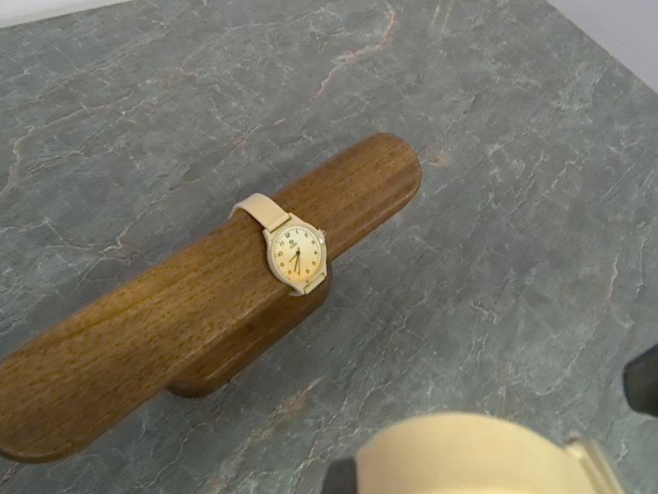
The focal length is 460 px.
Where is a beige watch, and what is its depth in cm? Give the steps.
Location: (295, 241)
Edge pixels: (258, 194), (319, 283)
Size in the image = √((319 - 258)² + (283 - 194)²) = 108 px
Real size ≈ 5.7 cm
Distance = focal length · real size / size in the image = 460 · 5.7 / 108 = 24.3 cm
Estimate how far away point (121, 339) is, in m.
0.208
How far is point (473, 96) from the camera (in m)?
0.474
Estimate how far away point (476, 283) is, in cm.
35.6
